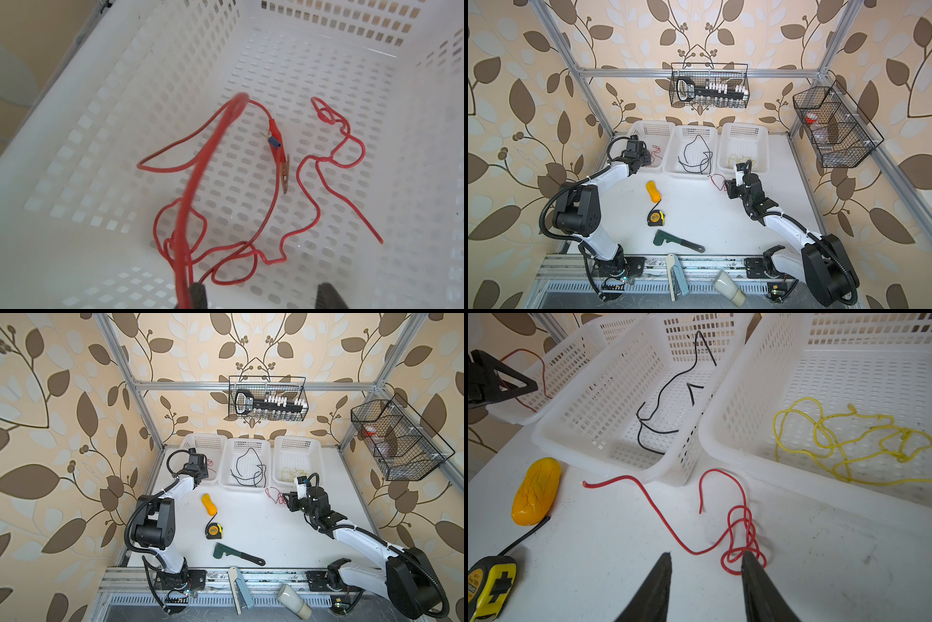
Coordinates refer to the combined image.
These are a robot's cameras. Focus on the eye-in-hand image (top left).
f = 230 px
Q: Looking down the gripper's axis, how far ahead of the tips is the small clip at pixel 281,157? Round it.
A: About 14 cm.
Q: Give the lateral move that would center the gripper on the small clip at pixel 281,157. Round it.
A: Right 2 cm.
